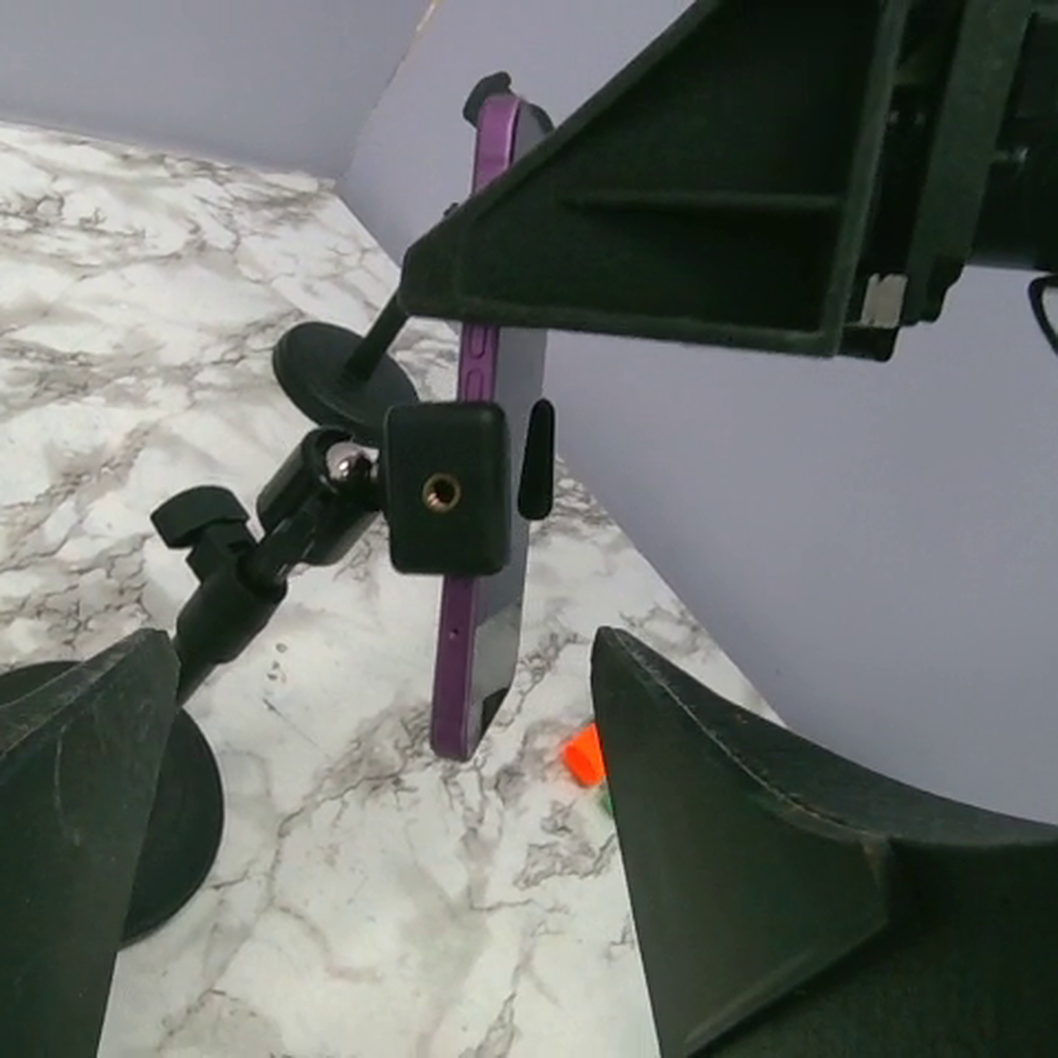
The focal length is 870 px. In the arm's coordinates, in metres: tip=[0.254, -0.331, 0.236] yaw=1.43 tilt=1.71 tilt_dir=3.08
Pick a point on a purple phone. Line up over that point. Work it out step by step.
Purple phone: at (499, 358)
Going straight down, the gripper lands at: (36, 1043)
Offset right in the picture: about 0.008 m
Offset up in the picture: about 0.060 m
Picture right, in the arm's axes = (cos(yaw), sin(yaw)) = (cos(1.43), sin(1.43)) = (0.140, 0.990)
Picture up, in the arm's axes = (-sin(yaw), cos(yaw)) = (-0.990, 0.140)
Move = offset right * picture right + offset up * picture up = 0.008 * (0.140, 0.990) + 0.060 * (-0.990, 0.140) = (-0.058, 0.016) m
Goal = tip + move = (0.254, -0.331) + (-0.058, 0.016) = (0.196, -0.315) m
Distance to move = sqrt((-0.058)^2 + 0.016^2) = 0.060 m
Already lined up (within 0.02 m)? 0.060 >= 0.02, so no
